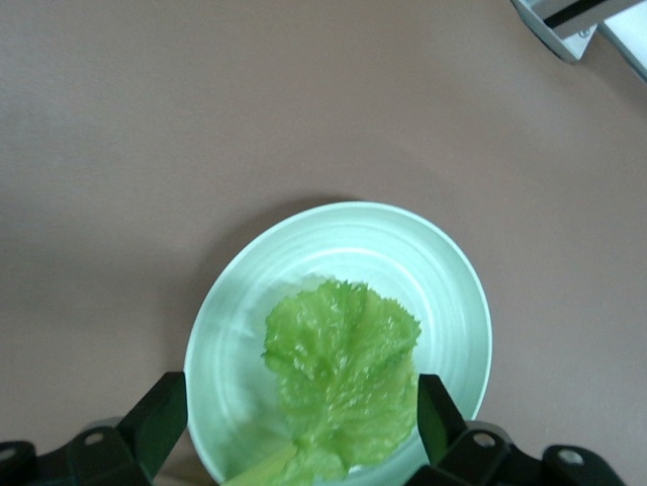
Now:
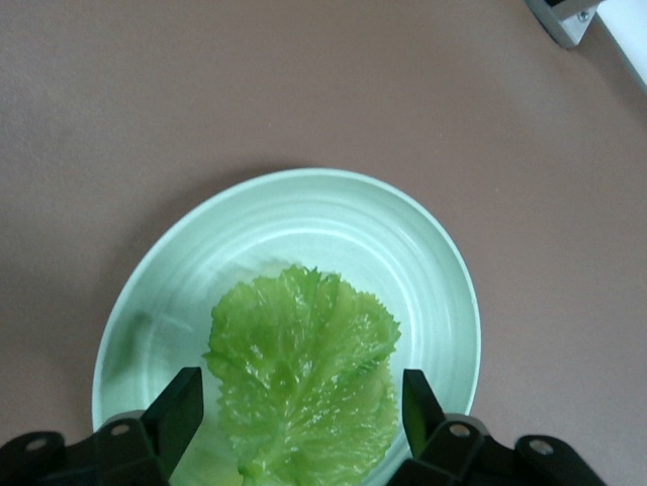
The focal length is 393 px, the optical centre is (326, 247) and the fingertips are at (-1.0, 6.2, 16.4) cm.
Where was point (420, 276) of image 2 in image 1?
[436, 282]
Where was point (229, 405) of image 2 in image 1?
[283, 393]
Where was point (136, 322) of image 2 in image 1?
[210, 331]
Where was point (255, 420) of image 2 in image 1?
[304, 404]
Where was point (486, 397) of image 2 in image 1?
[501, 381]
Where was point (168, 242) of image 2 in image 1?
[230, 270]
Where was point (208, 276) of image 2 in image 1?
[261, 292]
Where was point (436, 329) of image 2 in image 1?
[452, 325]
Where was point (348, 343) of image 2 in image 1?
[375, 341]
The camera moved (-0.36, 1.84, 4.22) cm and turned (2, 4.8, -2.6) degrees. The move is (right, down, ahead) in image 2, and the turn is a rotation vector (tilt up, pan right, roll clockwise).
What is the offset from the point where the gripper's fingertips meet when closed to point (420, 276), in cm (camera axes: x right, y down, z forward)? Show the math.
In image 1: (436, 282)
Lens distortion: small
Without the rotation = (436, 282) rotated by (-2, -4.8, 2.6) degrees = (400, 299)
Parallax in y = 299 − 276 = 23 px
Pixels from centre = 299 − 247 = 52 px
Depth = (focal length × move down − pixels from centre × move ahead) ÷ parallax = (393 × 1.84 − 52 × 4.22) ÷ 23 = (723.12 − 219.44) ÷ 23 = 503.68 ÷ 23 = 21.9 cm
Right of the camera = (x − centre x) × depth ÷ focal length = (420 − 326) × 21.9 ÷ 393 = 5.2 cm
Down from the camera = (y − centre y) × depth ÷ focal length = (276 − 247) × 21.9 ÷ 393 = 1.6 cm
Offset = (right, down, depth) − fingertips = (5.2, 1.6, 21.9) − (-1.0, 6.2, 16.4) = (6.2, -4.6, 5.5) cm
Is that point where the fingertips would close? no
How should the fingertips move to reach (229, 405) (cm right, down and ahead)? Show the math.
In image 1: (283, 393)
Lens distortion: small
Without the rotation = (283, 393) rotated by (-2, -4.8, 2.6) degrees = (241, 408)
Parallax in x = 241 − 229 = 12 px
Pixels from centre = 241 − 326 = -85 px
Depth = (focal length × move right − pixels from centre × move ahead) ÷ parallax = (393 × (-0.36) − (-85) × 4.22) ÷ 12 = (-141.48 − (-358.7)) ÷ 12 = 217.22 ÷ 12 = 18.1 cm
Right of the camera = (x − centre x) × depth ÷ focal length = (229 − 326) × 18.1 ÷ 393 = -4.5 cm
Down from the camera = (y − centre y) × depth ÷ focal length = (405 − 247) × 18.1 ÷ 393 = 7.3 cm
Offset = (right, down, depth) − fingertips = (-4.5, 7.3, 18.1) − (-1.0, 6.2, 16.4) = (-3.5, 1.1, 1.7) cm
Is that point where the fingertips would close? no
